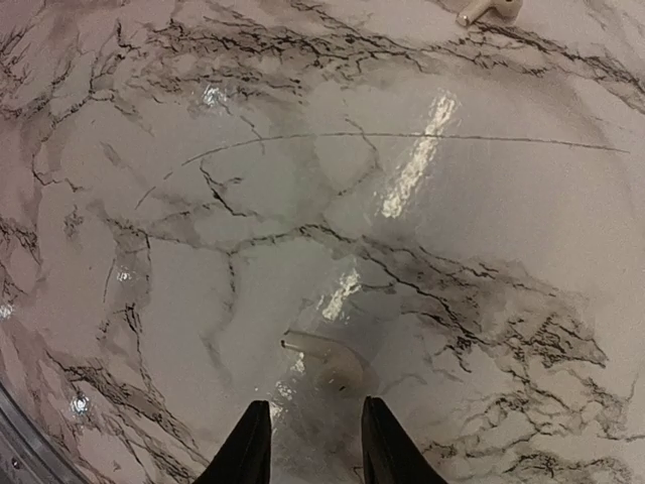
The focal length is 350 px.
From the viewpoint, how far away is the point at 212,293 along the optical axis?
13.1 centimetres

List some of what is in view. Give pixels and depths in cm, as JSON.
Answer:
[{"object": "marble bench", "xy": [151, 151], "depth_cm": 13.8}]

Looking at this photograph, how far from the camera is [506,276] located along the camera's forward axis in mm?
110

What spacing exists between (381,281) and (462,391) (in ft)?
0.171

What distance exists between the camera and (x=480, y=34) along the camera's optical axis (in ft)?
0.367

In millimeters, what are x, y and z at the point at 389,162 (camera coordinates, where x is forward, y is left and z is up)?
(119, -27, 27)

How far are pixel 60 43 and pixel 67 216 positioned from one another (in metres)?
0.120

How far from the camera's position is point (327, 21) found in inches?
4.89

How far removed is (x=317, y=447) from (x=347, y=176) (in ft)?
0.345

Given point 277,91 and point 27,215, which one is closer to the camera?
point 277,91

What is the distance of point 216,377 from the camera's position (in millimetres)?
130

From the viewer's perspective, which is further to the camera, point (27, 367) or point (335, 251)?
point (27, 367)

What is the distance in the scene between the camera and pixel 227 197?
130 millimetres

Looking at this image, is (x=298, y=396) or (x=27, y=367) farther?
(x=27, y=367)

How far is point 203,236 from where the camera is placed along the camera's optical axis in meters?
0.132

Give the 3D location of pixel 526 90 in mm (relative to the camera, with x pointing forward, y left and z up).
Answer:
(108, -82, 58)

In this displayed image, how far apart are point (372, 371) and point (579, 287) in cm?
8.6

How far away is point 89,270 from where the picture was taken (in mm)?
145
